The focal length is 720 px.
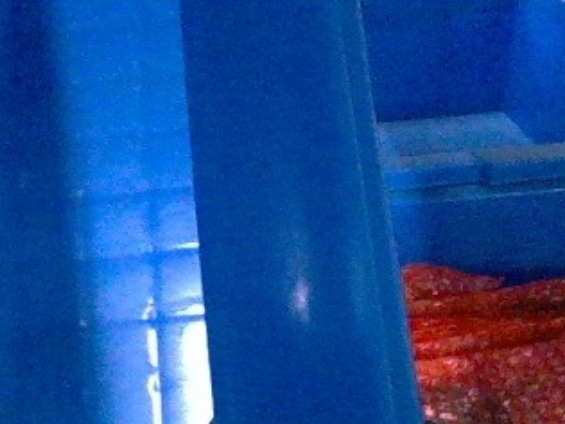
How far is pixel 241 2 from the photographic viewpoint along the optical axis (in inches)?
3.11

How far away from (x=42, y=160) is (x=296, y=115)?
0.176m

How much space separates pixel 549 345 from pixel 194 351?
0.862ft

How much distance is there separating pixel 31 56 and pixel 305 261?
7.84 inches

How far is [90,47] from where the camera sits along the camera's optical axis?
244mm

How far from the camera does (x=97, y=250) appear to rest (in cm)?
22.5

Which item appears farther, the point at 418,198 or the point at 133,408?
the point at 418,198

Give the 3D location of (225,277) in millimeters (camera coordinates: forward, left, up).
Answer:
(69, 6, -6)

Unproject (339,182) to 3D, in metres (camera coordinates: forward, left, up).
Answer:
(0.073, -0.006, 0.003)

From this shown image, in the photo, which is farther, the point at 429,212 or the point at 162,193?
the point at 429,212

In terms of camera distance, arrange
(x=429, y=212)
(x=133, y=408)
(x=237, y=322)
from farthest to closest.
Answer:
(x=429, y=212)
(x=133, y=408)
(x=237, y=322)

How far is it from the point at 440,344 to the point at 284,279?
1.041ft

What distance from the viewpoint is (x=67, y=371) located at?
8.32 inches

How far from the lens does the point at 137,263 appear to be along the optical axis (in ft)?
0.738

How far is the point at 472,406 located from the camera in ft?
1.085

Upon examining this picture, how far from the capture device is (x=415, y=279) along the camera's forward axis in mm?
434

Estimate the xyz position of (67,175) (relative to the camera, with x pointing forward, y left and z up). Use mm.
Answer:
(232, 70, 12)

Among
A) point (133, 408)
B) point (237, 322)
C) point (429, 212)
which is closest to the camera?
point (237, 322)

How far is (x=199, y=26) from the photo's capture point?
79mm

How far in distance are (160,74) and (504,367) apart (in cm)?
25.8

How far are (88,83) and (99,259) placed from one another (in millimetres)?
60

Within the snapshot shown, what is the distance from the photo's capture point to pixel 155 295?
0.222m

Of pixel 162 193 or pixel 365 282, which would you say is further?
pixel 162 193
